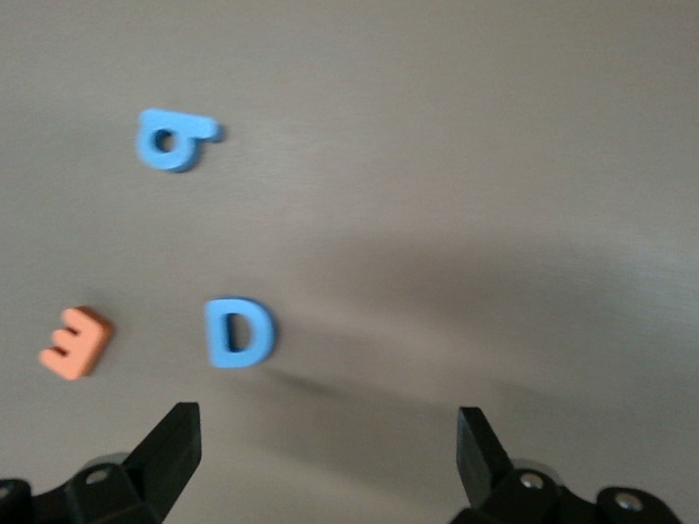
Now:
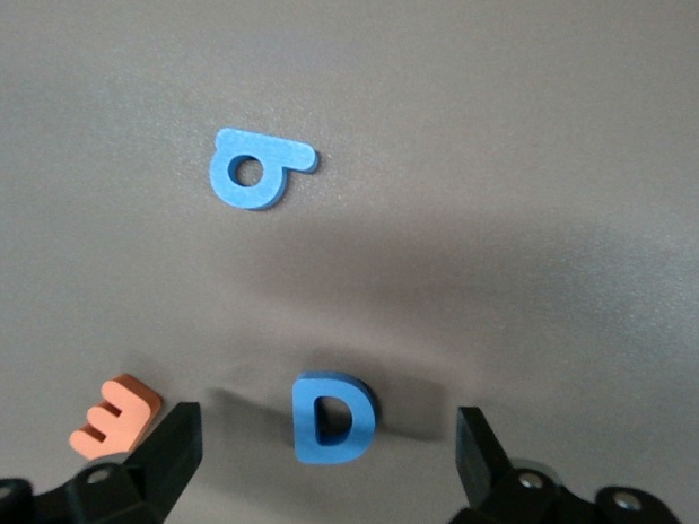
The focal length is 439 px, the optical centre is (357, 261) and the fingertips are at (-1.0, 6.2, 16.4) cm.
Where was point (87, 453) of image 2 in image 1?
[56, 366]
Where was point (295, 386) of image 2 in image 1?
[207, 305]
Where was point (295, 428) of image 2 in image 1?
[207, 337]
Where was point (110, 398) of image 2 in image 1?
[70, 323]
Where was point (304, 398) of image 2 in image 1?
[214, 314]
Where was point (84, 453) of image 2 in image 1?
[53, 366]
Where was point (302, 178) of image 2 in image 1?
[210, 146]
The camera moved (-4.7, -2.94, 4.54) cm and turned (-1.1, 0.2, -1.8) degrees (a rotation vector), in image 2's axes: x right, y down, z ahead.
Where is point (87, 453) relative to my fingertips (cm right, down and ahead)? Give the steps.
In image 1: (56, 366)
Lens distortion: small
Without the rotation = (56, 366) rotated by (1.1, -0.2, 1.8) degrees = (52, 348)
Disparity in y = 348 - 453 = -105 px
Pixels from centre = 348 - 261 = 87 px
Depth = (focal length · move down - pixels from centre · move ahead) / disparity = (439 · (-2.94) - 87 · 4.54) / (-105) = (-1290.66 - 394.98) / (-105) = -1685.64 / (-105) = 16.1 cm
Right of the camera = (x - centre x) · depth / focal length = (87 - 357) · 16.1 / 439 = -9.9 cm
Down from the camera = (y - centre y) · depth / focal length = (453 - 261) · 16.1 / 439 = 7.0 cm
Offset = (right, down, depth) - fingertips = (-9.9, 7.0, 16.1) - (-1.0, 6.2, 16.4) = (-8.9, 0.8, -0.3) cm
Would closing now pinch that exact spot? no
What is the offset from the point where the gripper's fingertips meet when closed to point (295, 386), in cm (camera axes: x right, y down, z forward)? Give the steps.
In image 1: (207, 305)
Lens distortion: small
Without the rotation = (207, 305) rotated by (1.1, -0.2, 1.8) degrees = (204, 292)
Disparity in y = 292 - 386 = -94 px
Pixels from centre = 292 - 261 = 31 px
Depth = (focal length · move down - pixels from centre · move ahead) / disparity = (439 · (-2.94) - 31 · 4.54) / (-94) = (-1290.66 - 140.74) / (-94) = -1431.4 / (-94) = 15.2 cm
Right of the camera = (x - centre x) · depth / focal length = (295 - 357) · 15.2 / 439 = -2.1 cm
Down from the camera = (y - centre y) · depth / focal length = (386 - 261) · 15.2 / 439 = 4.3 cm
Offset = (right, down, depth) - fingertips = (-2.1, 4.3, 15.2) - (-1.0, 6.2, 16.4) = (-1.1, -1.9, -1.2) cm
Would closing now pinch that exact spot? no
